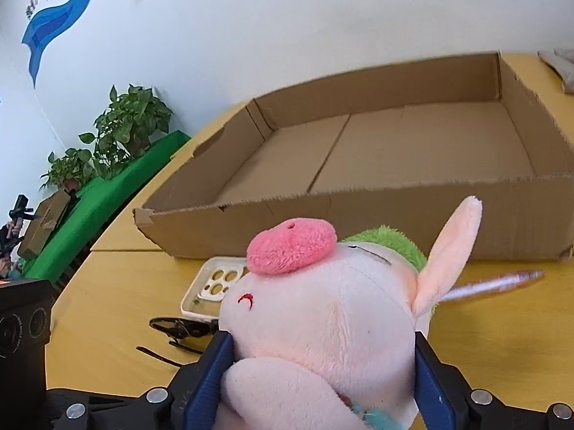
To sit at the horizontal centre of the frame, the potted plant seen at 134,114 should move right.
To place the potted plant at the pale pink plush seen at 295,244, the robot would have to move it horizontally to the right in the image.
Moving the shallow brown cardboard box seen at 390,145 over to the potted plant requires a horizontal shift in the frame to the left.
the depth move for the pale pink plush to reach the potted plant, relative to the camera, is farther
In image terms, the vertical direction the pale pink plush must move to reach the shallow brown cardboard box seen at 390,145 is up.
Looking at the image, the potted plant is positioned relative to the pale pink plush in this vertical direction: up.
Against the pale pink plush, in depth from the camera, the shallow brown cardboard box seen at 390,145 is farther.
